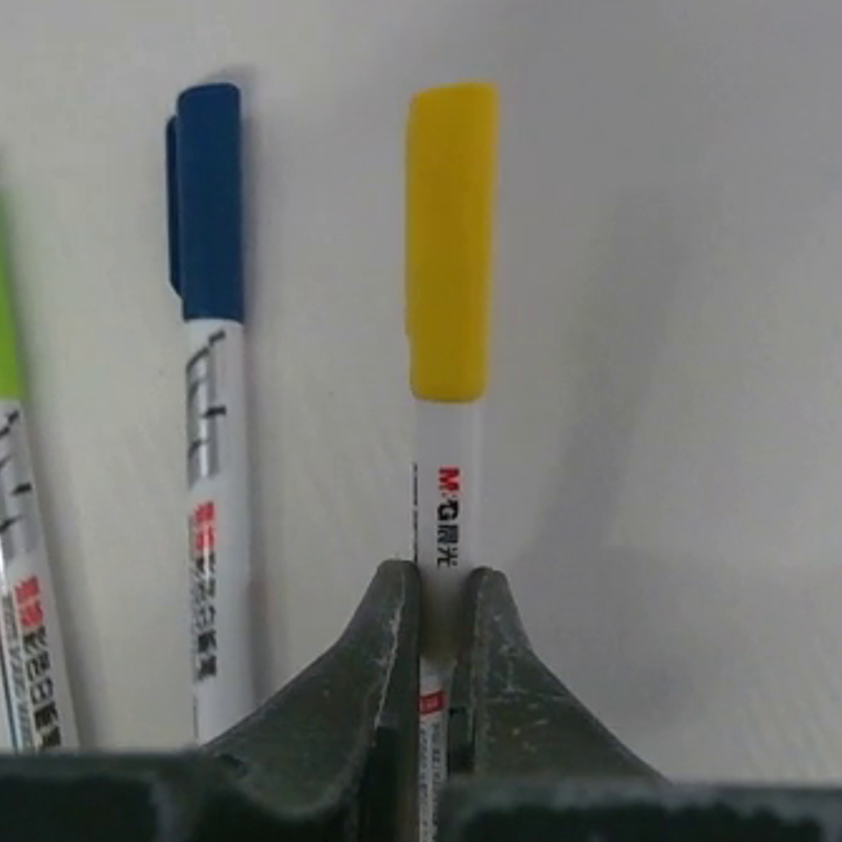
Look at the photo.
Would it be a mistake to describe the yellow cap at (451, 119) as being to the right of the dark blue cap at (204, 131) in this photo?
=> no
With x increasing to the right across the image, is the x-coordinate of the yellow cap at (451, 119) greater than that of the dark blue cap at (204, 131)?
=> yes
